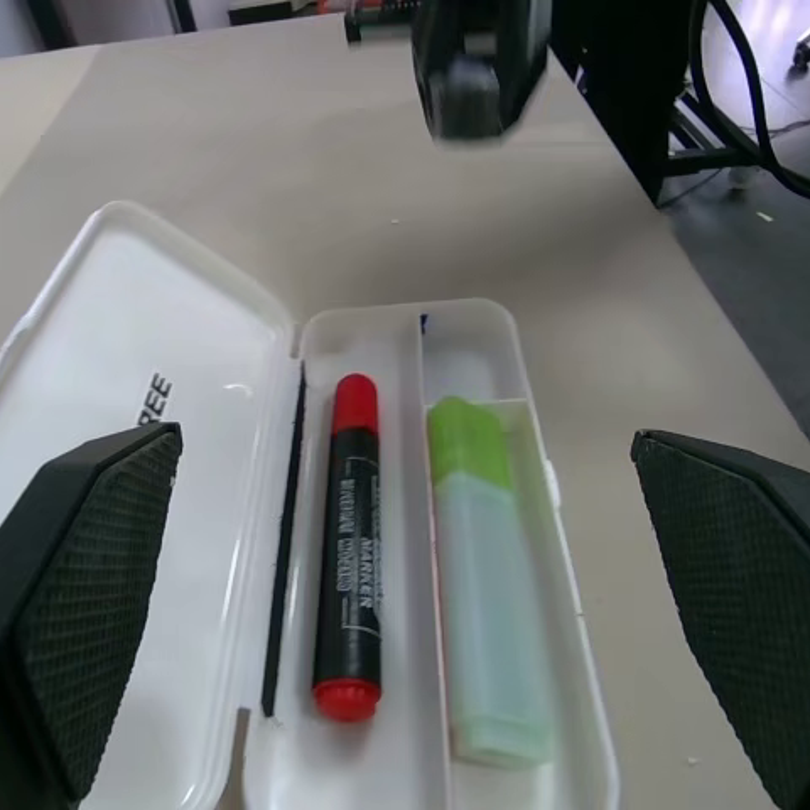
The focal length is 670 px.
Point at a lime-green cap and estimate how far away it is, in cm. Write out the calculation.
Location: (468, 442)
Endpoints: (429, 446), (504, 441)
Span in pixels = √((504 − 429)² + (446 − 441)²) = 75 px
Actual span ≈ 2.6 cm
Distance = focal length × actual span / span in pixels = 670 × 2.6 / 75 = 23.2 cm
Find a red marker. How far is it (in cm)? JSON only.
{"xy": [348, 628], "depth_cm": 17.4}
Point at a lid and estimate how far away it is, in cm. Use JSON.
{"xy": [145, 329], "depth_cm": 19.9}
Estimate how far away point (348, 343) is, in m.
0.278
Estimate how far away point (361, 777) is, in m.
0.162
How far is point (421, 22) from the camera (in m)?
0.202
